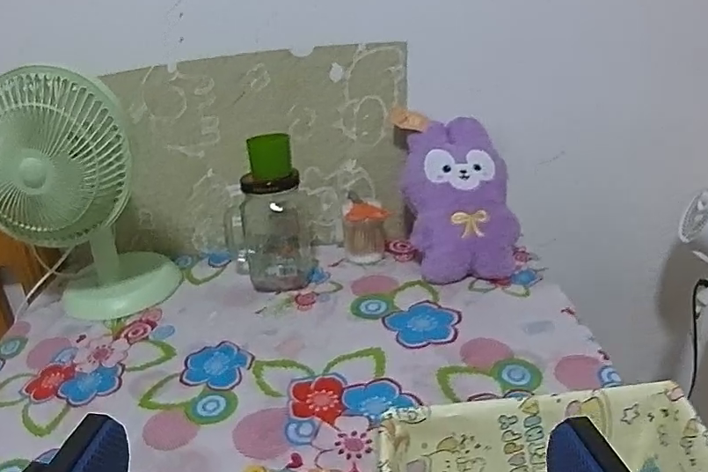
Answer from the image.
Q: Relative to the yellow patterned box located at 465,452, is the purple plush farther from or closer to the camera?
A: farther
Q: For grasp planning: is the width of the purple plush more than 50 mm? True or false?
A: true
Q: right or left: to end up in the horizontal centre of the frame, which way does the yellow patterned box located at 465,452 move?
A: left
Q: Which is it in the photo: is the yellow patterned box located at 465,452 up or down from the purple plush?
A: down
